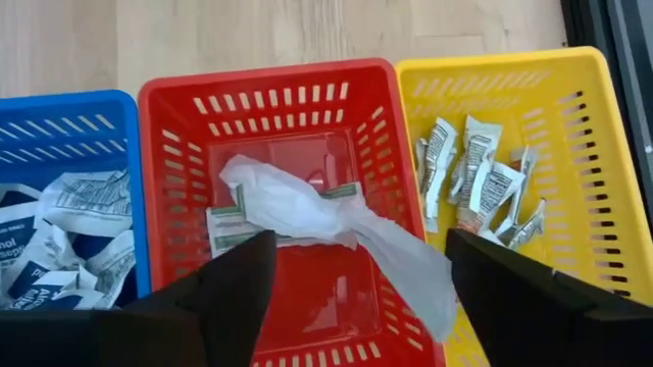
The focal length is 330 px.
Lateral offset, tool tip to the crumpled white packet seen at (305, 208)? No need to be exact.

Left by 22mm

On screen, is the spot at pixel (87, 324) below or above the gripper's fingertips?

Below

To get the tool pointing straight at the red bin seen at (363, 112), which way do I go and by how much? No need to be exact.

Right by 9mm, up by 30mm

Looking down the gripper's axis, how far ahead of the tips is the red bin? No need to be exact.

86mm

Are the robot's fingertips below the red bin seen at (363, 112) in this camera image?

Yes

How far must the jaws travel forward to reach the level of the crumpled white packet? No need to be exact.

63mm

